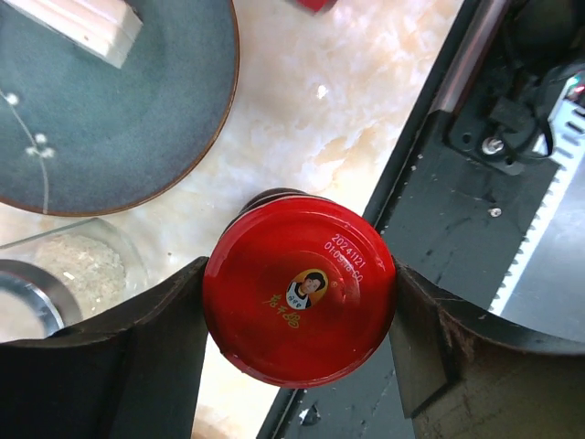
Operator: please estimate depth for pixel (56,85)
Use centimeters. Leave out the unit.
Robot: 23.4
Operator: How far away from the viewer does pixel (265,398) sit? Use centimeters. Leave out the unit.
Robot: 29.4
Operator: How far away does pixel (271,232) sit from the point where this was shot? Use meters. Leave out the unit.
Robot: 0.112
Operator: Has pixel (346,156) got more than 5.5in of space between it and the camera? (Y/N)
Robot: Y.
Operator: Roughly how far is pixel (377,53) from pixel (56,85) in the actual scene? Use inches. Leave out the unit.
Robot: 8.8
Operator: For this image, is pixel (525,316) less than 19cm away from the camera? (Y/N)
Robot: N.
